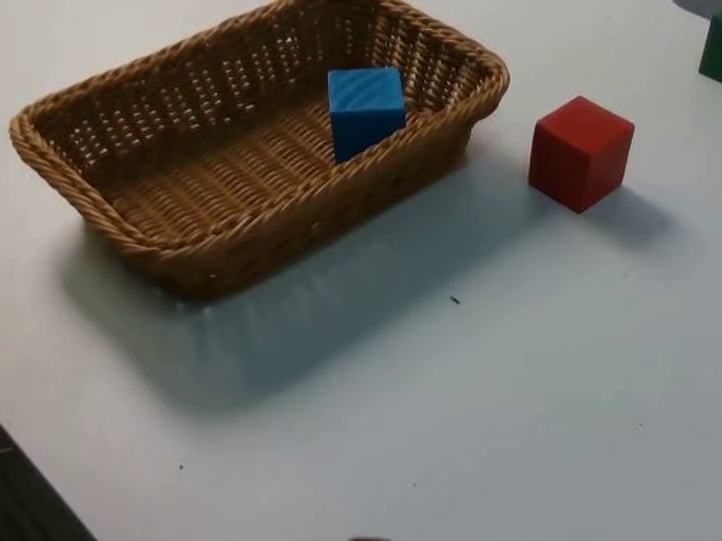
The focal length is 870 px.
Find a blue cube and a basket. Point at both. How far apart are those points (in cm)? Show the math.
Blue cube: at (364, 96), depth ≈ 58.4 cm
Basket: at (189, 153), depth ≈ 63.3 cm
Gap in the image plane ≈ 13.2 cm
Depth gap = 63.3 − 58.4 = 4.9 cm
Distance = √(gap in the image plane² + depth gap²) = √(13.2² + 4.9²) = 14.1 cm
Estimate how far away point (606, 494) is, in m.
0.457
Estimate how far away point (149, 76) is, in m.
0.607
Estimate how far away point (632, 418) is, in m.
0.491
